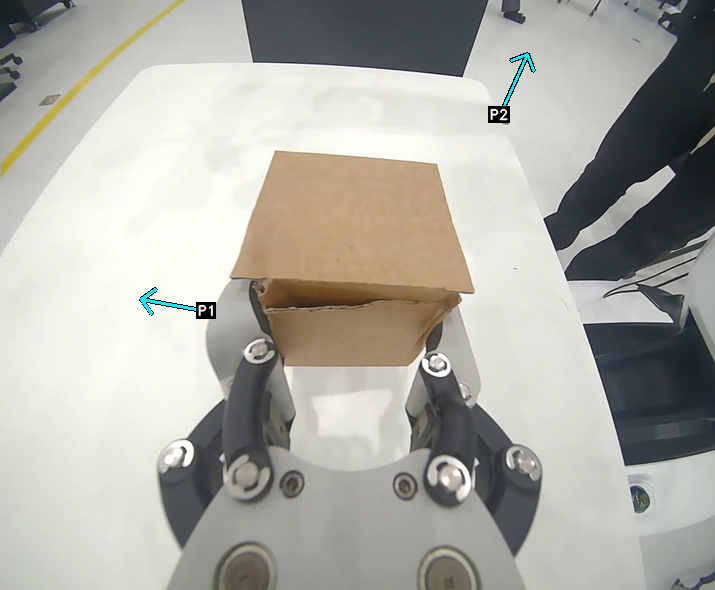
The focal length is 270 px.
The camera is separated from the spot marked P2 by 2191 mm.
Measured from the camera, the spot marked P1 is 239 mm away.
